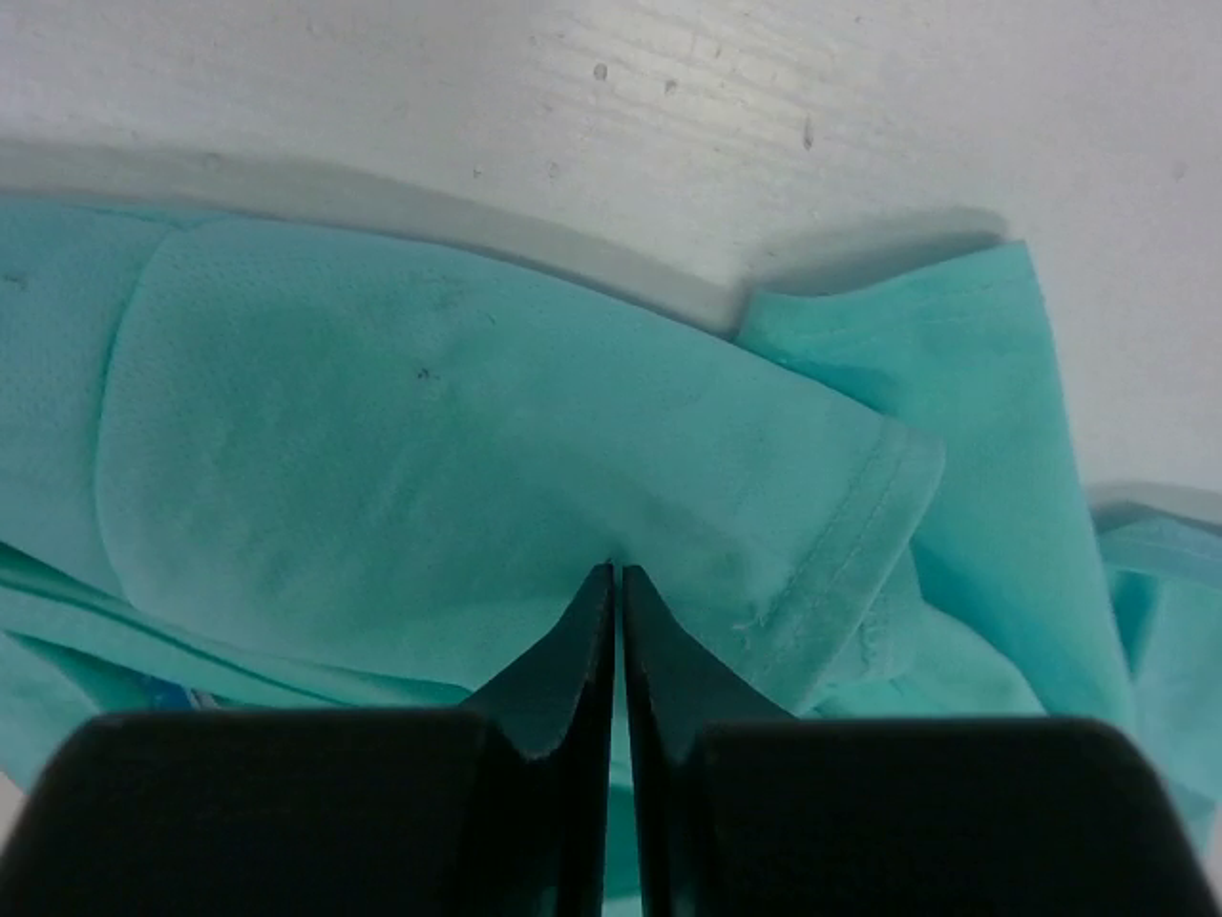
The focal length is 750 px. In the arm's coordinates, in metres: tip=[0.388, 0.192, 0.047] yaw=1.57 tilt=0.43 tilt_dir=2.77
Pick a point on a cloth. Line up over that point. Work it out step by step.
Cloth: at (319, 467)
Spot straight below the gripper: (619, 560)
Offset right in the picture ≈ -0.054 m
Offset up in the picture ≈ 0.023 m
Picture right, in the arm's axes = (cos(yaw), sin(yaw)) = (cos(1.57), sin(1.57)) = (0.001, 1.000)
Picture up, in the arm's axes = (-sin(yaw), cos(yaw)) = (-1.000, 0.001)
Move = offset right * picture right + offset up * picture up = -0.054 * (0.001, 1.000) + 0.023 * (-1.000, 0.001) = (-0.023, -0.054) m
Goal = tip + move = (0.388, 0.192) + (-0.023, -0.054) = (0.365, 0.138) m
Length of the move = sqrt((-0.023)^2 + (-0.054)^2) = 0.059 m
Lined up before the move (within 0.02 m)? 0.059 >= 0.02, so no
